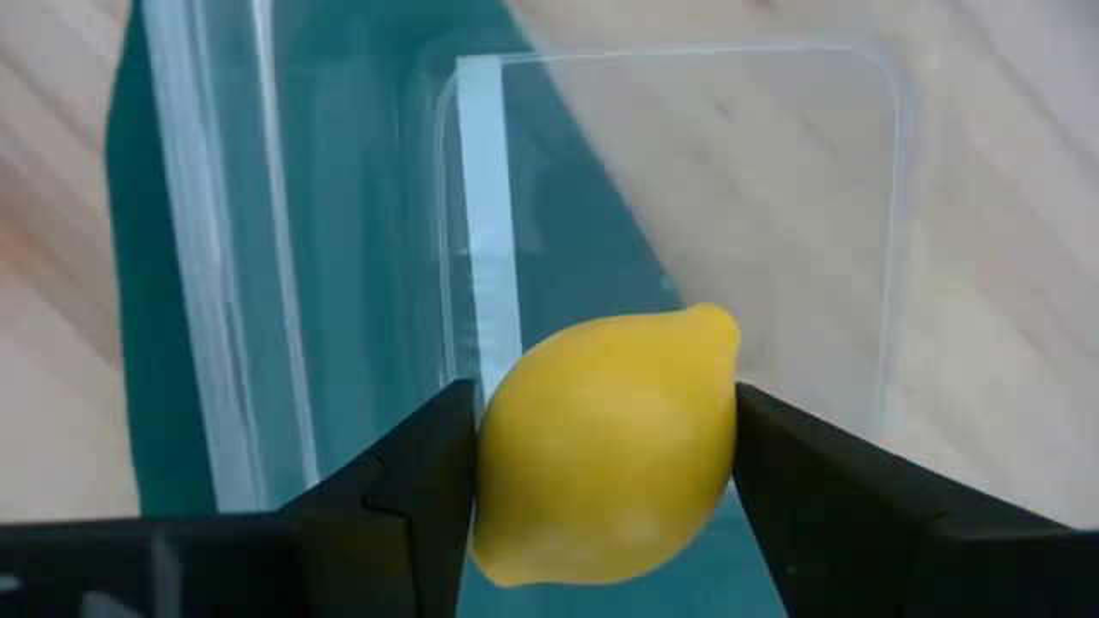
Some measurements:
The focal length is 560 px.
### gripper aperture needed for the lemon near <605, 438>?
A. 14 cm
B. 4 cm
C. 10 cm
D. 6 cm
B

### What's the z-distance of the lemon near <605, 438> from the camera?
A. 9 cm
B. 5 cm
C. 3 cm
A

